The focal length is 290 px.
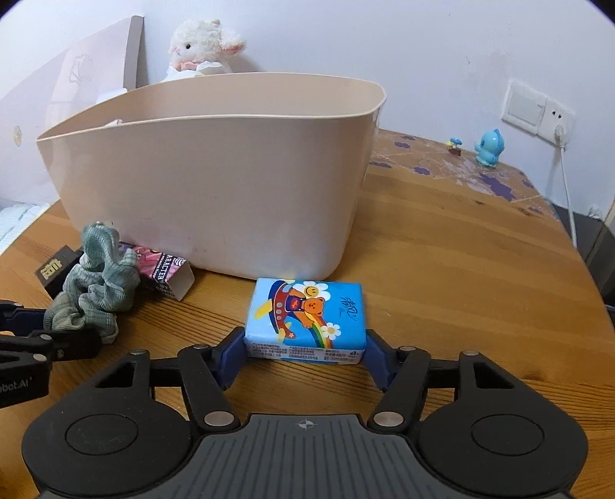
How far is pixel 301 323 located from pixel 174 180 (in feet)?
0.330

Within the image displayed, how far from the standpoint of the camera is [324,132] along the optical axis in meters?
0.111

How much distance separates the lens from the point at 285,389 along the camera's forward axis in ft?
0.485

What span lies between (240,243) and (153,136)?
0.079 m

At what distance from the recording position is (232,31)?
0.362 m

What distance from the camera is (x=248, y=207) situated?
0.143 m

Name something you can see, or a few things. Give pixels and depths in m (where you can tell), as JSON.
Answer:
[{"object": "wall socket", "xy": [556, 121]}, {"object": "smaller toy", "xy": [456, 146], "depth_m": 0.435}, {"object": "blue figurine", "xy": [488, 148], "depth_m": 0.399}, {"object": "plush lamb", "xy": [204, 46], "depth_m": 0.364}]

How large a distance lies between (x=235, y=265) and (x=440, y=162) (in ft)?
1.230

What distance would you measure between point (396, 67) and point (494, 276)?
42.0cm

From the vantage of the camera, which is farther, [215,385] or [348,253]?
[348,253]

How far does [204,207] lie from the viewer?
14.8 centimetres

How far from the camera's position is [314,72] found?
45.5 centimetres

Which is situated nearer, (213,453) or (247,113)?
(213,453)

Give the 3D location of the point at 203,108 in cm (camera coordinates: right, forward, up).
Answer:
(-12.6, 29.3, 19.6)

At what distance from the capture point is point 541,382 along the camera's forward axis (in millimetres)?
143

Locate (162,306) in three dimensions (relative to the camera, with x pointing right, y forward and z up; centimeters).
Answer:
(-10.2, 18.3, -2.6)

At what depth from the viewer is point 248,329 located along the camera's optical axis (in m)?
0.132

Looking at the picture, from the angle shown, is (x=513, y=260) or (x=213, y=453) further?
(x=513, y=260)
